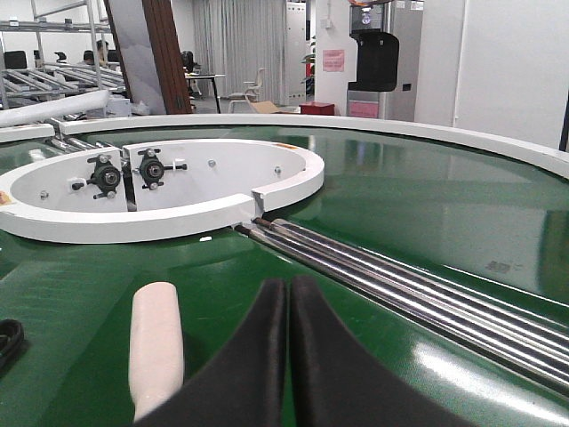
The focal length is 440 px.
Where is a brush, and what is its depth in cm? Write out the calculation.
Location: (156, 351)
Edge pixels: (129, 351), (183, 351)
Apparent size = 183 - 129 = 54 px
Actual size ≈ 4.1 cm
Depth = focal length × actual size / apparent size = 440 × 4.1 / 54 = 33.4 cm
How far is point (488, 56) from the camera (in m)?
3.375
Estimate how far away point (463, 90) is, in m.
3.559
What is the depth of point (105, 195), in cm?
105.9
